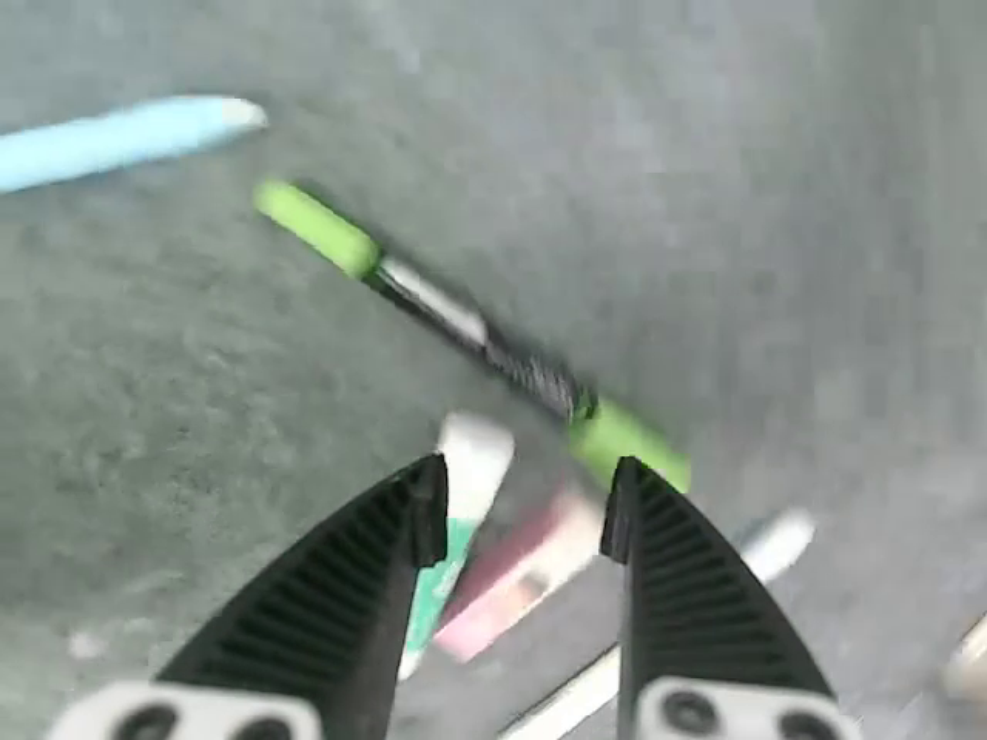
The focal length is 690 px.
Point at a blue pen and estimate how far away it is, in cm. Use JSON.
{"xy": [110, 141], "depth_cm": 15.2}
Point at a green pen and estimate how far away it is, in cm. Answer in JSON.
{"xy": [461, 322], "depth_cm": 18.1}
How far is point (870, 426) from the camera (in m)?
0.228
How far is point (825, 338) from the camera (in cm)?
21.2
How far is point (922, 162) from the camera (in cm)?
19.6
